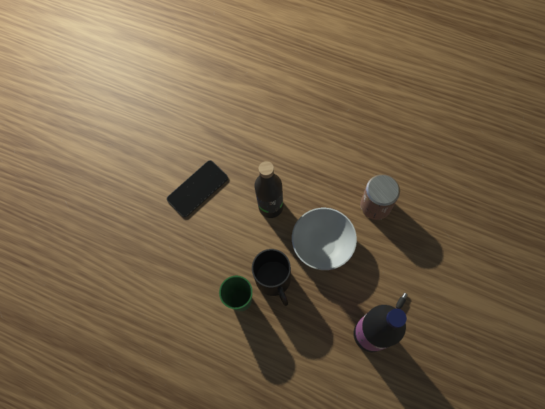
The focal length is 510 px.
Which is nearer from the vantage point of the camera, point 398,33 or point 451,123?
point 451,123

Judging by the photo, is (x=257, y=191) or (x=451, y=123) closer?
(x=257, y=191)

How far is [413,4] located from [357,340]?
0.929 meters

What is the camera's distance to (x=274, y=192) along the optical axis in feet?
3.527

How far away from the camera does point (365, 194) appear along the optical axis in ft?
3.708

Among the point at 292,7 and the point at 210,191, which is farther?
the point at 292,7

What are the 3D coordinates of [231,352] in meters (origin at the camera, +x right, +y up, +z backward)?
(-0.089, -0.326, -1.115)

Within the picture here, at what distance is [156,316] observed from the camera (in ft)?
3.766

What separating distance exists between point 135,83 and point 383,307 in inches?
34.41

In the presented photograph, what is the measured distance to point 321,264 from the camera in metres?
1.158

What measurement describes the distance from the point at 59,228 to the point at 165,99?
422 millimetres

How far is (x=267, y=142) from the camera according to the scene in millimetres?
1282

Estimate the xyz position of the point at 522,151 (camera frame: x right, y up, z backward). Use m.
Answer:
(0.614, 0.130, -1.247)

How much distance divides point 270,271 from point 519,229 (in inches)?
23.20

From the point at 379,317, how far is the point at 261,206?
38.4cm

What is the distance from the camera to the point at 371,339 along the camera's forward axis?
93.3 centimetres

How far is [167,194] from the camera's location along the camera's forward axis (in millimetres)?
1245

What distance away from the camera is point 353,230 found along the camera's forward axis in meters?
1.140

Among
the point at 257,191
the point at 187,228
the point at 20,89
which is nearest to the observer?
the point at 257,191

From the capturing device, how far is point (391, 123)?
4.222 feet

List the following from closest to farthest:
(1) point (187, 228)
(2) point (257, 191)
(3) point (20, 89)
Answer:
(2) point (257, 191), (1) point (187, 228), (3) point (20, 89)

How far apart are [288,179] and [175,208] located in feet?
0.929

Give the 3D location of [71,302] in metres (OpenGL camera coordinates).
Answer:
(-0.461, -0.225, -1.166)
